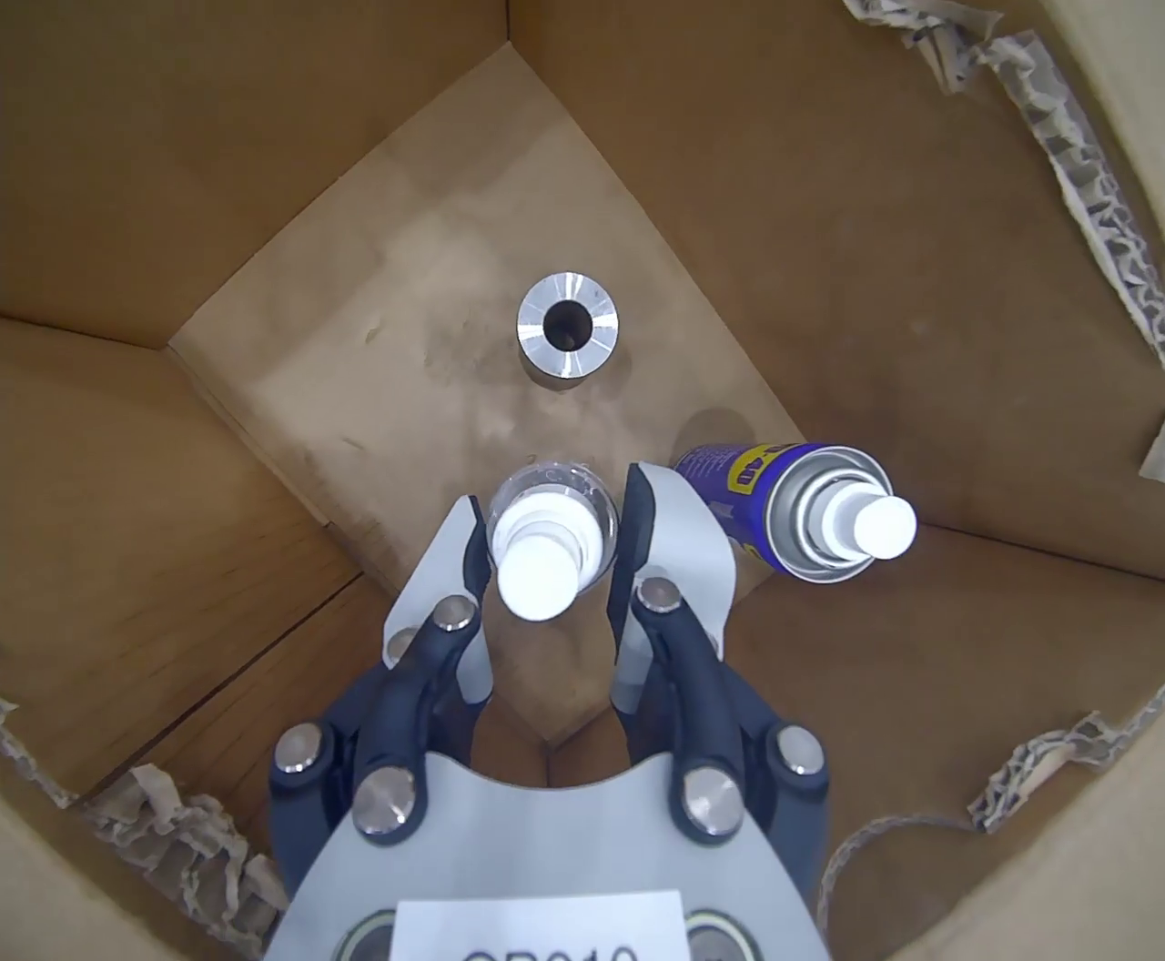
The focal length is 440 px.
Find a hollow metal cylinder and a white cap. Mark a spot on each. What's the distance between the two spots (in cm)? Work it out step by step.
Hollow metal cylinder: pixel (552, 311), depth ≈ 17.2 cm
White cap: pixel (856, 519), depth ≈ 11.9 cm
Gap in the image plane ≈ 11.5 cm
Depth gap = 17.2 - 11.9 = 5.3 cm
Total distance = sqrt(gap in the image plane^2 + depth gap^2) = sqrt(11.5^2 + 5.3^2) = 12.7 cm
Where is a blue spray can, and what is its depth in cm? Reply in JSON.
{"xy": [819, 511], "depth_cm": 12.9}
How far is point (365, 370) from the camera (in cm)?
21.9
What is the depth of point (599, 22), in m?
0.14
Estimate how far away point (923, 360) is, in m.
0.14
